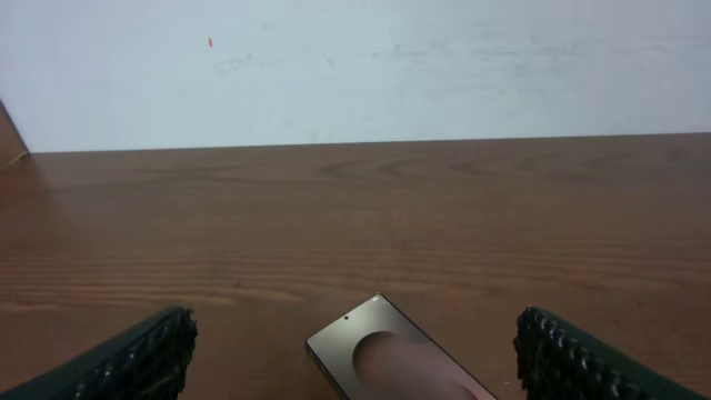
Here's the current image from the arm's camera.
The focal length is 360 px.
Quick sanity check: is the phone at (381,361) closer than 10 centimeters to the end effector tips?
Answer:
No
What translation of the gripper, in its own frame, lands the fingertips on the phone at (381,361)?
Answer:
1.7 centimeters to the right, 14.5 centimeters down, 11.0 centimeters forward
